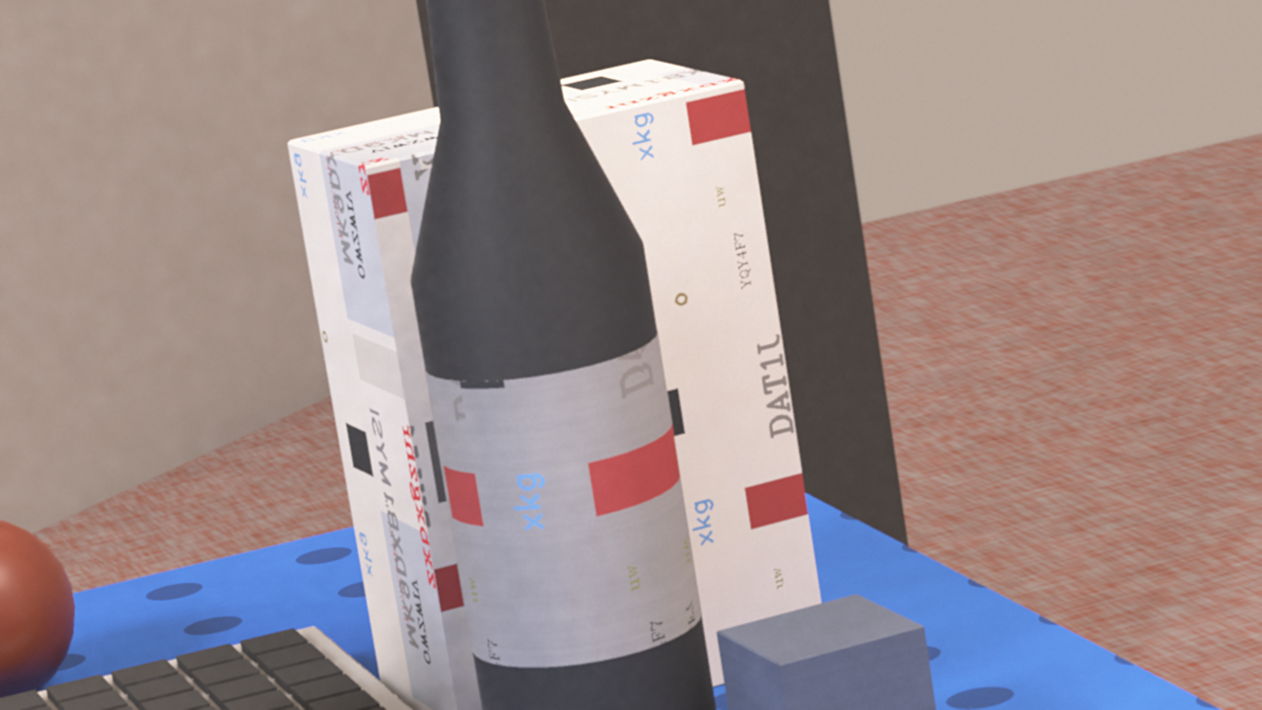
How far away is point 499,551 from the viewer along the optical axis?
46.24 inches

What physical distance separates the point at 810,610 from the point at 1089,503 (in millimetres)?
3444

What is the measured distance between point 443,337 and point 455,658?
11.3 cm

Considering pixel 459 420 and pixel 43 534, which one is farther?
pixel 43 534

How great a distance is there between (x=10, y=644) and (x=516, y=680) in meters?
0.21

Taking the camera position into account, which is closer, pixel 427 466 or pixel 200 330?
pixel 427 466

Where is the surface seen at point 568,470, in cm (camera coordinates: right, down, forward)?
(-1.6, 2.9, 116.4)

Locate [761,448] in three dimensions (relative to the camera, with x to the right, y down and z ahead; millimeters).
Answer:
(35, 25, 1269)

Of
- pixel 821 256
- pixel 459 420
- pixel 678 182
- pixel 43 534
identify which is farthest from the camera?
pixel 43 534

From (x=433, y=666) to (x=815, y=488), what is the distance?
2311 mm

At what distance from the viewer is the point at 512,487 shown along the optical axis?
1.17 metres

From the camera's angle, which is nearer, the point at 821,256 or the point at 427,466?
the point at 427,466

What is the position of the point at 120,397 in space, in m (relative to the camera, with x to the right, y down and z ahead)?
(-0.576, 0.048, 5.273)

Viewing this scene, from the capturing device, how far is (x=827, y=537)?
4.609 ft

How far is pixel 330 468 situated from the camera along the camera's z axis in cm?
523.0

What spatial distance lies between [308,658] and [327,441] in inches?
160.15

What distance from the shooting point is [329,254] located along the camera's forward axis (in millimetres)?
1255

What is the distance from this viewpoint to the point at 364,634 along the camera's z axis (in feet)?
4.53

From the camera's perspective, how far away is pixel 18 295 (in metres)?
5.13

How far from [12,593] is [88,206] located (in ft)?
12.87

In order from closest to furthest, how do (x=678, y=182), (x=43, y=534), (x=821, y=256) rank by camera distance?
(x=678, y=182) < (x=821, y=256) < (x=43, y=534)

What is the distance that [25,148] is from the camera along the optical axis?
16.866ft

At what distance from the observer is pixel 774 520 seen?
127.3cm
